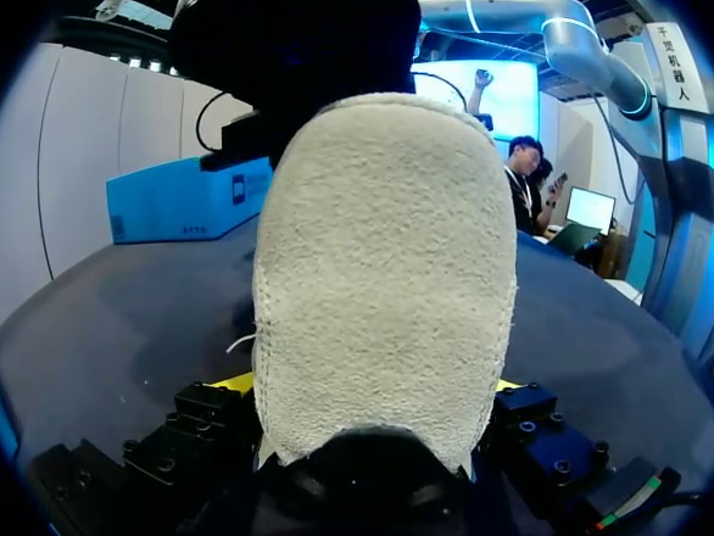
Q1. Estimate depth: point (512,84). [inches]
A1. That's 47.4 inches.

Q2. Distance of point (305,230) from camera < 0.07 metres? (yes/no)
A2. yes

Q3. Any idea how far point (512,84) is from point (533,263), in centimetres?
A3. 173.9 centimetres

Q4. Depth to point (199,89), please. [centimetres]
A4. Its depth is about 169.2 centimetres.

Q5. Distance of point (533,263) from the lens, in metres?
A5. Maybe 0.333 metres.

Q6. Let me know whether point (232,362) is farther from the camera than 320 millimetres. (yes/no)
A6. no

